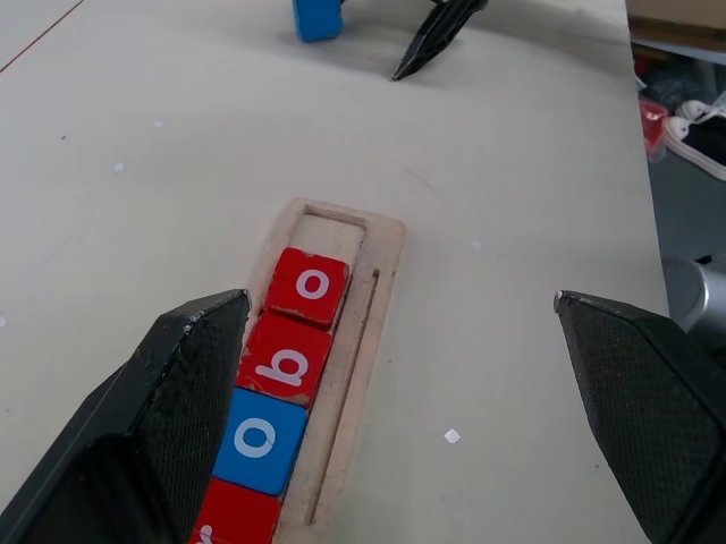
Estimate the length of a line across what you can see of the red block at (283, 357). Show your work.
Real size ≈ 3.0 cm
Opposite edges: (271, 395), (295, 322)
Size in pixels = √((295 − 271)² + (395 − 322)²) = 77 px
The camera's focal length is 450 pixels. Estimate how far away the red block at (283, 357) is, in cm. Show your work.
Depth = focal length × real size ÷ size in pixels = 450 × 3.0 ÷ 77 = 17.5 cm
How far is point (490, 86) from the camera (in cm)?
29.1
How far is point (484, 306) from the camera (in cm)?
20.2
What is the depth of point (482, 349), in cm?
19.1
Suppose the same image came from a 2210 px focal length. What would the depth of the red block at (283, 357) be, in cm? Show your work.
Depth = focal length × real size ÷ size in pixels = 2210 × 3.0 ÷ 77 = 86.1 cm
